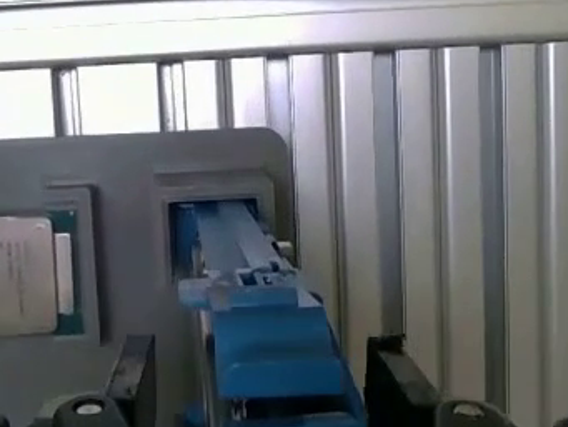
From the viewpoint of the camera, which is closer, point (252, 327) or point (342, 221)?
point (252, 327)

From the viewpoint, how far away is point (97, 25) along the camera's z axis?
232 millimetres

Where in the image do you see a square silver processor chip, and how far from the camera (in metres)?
[2, 274], 0.223 metres

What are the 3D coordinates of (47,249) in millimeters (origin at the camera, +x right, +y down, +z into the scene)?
(-82, 13, 223)

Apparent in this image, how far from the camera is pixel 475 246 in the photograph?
26.8 cm

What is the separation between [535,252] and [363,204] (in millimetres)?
71

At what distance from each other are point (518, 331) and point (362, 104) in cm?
10.9

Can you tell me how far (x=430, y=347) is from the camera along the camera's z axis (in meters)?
0.270

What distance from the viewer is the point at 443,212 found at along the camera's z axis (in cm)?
26.6

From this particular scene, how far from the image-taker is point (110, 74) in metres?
0.237

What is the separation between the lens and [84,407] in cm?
12.1

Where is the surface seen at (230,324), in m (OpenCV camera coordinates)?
(-0.011, 0.022, 0.132)

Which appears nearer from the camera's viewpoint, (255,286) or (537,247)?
(255,286)

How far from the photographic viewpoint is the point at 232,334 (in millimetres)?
130

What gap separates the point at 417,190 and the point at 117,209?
0.114 m

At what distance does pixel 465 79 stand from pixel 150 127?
12.2 cm

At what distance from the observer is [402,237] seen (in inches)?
10.37

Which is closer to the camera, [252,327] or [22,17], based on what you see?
[252,327]
